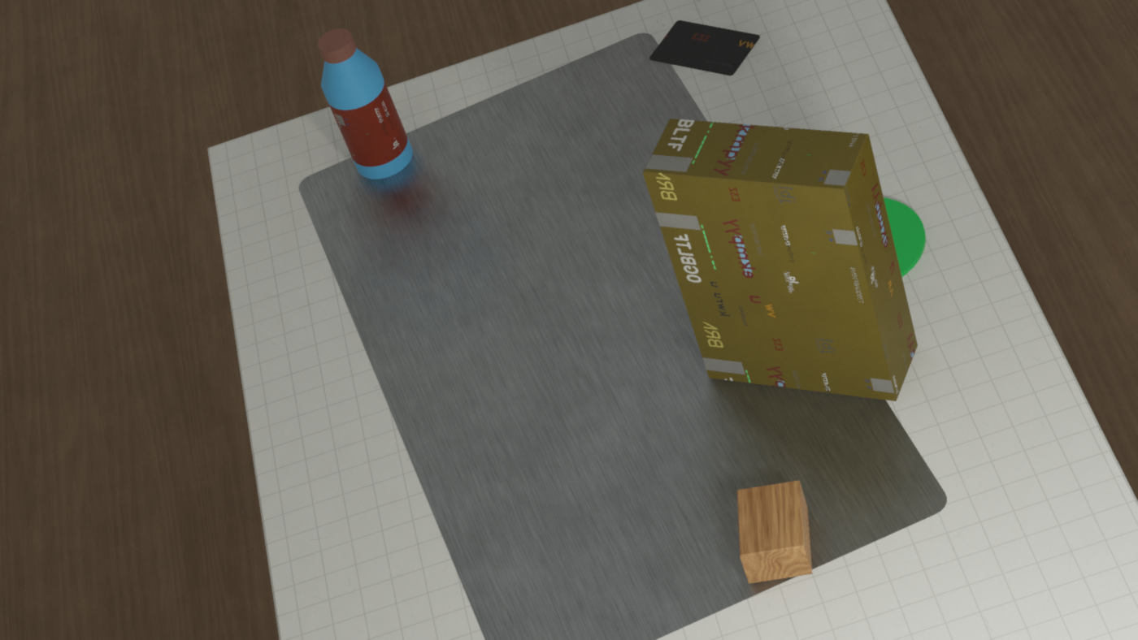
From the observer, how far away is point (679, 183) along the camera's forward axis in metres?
1.742

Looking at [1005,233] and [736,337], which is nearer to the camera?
[736,337]

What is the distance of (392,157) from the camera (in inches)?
84.70

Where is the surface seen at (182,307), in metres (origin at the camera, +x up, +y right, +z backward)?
(0.016, -0.481, -3.084)

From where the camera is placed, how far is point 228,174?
7.296 feet

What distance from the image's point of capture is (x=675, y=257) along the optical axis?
180.6 cm

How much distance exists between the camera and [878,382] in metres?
1.827

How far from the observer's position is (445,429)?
1.936 metres

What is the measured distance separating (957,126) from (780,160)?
50.24 inches

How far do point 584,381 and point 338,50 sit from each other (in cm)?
37.0

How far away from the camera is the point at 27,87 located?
11.456 ft

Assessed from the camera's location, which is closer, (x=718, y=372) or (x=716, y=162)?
(x=716, y=162)

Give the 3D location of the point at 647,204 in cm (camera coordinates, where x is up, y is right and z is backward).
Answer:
(9.6, 6.5, -205.4)

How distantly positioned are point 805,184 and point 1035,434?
0.855ft

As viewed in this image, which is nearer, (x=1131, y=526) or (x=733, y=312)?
(x=1131, y=526)

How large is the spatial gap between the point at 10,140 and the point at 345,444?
5.301ft

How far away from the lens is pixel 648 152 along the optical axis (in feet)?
6.884
